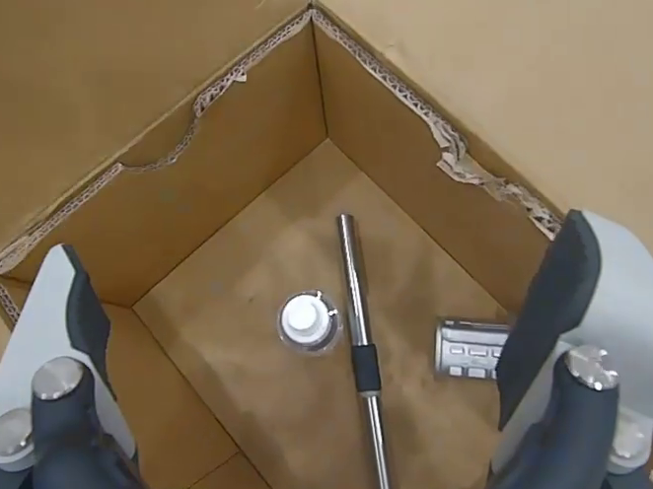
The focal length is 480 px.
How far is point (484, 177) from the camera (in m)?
0.25
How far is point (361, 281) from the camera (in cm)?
37.0
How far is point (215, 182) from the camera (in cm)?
35.0
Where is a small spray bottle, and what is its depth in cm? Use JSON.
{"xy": [307, 321], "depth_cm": 32.8}
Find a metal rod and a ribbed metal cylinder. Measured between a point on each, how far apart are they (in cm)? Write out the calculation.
Metal rod: at (364, 358), depth ≈ 34.5 cm
Ribbed metal cylinder: at (468, 350), depth ≈ 31.6 cm
Difference in the image plane ≈ 6.9 cm
Depth difference = 34.5 - 31.6 = 2.9 cm
Distance = √(difference in the image plane² + depth difference²) = √(6.9² + 2.9²) = 7.5 cm
